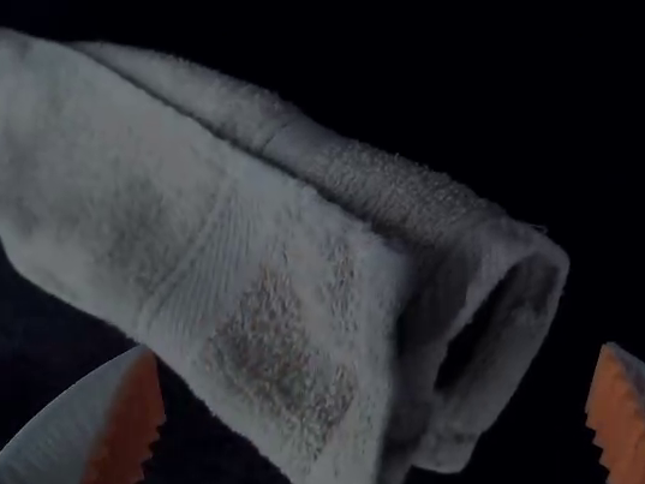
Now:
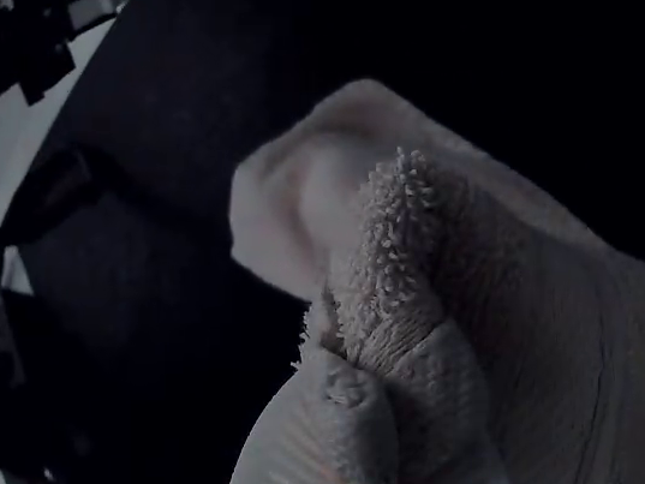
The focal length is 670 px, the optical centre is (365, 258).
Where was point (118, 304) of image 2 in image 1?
out of view
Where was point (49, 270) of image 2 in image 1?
out of view
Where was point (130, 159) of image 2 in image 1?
out of view
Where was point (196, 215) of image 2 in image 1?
out of view
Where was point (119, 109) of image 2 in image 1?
out of view
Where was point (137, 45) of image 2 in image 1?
out of view
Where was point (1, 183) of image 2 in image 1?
out of view
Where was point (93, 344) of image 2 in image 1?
out of view
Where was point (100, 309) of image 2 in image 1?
out of view
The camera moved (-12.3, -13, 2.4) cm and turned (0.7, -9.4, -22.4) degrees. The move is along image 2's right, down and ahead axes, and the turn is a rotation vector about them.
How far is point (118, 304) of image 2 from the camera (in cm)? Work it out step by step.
Match in image 1: out of view, so can't triangulate
Depth by eye ≈ 42.4 cm
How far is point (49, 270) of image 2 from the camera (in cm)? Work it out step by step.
Match in image 1: out of view, so can't triangulate
Depth by eye ≈ 49.1 cm
